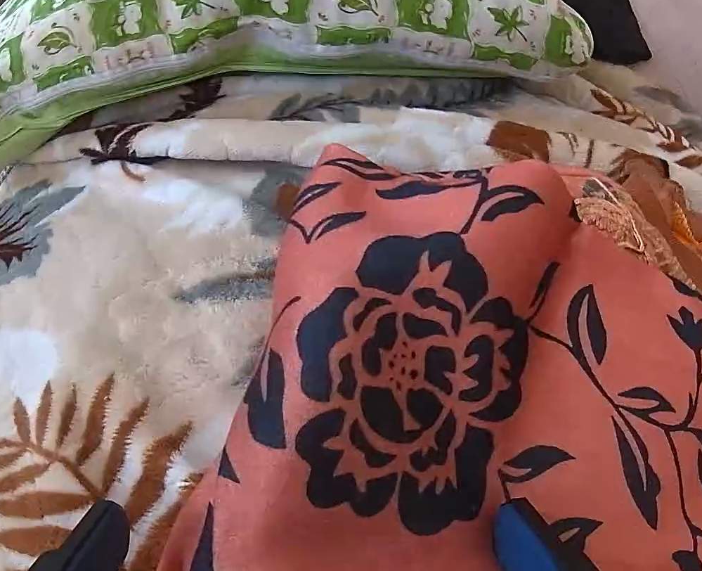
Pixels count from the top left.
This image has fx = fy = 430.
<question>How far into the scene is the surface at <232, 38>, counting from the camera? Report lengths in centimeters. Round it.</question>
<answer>24 cm.</answer>
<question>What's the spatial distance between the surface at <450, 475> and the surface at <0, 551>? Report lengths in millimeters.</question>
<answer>161 mm.</answer>
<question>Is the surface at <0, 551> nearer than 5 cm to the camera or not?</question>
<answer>No.</answer>
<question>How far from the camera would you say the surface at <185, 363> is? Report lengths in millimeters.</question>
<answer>151 mm.</answer>
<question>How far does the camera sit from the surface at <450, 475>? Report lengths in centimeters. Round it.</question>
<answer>10 cm.</answer>
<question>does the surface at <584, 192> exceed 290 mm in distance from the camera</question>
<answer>No.</answer>
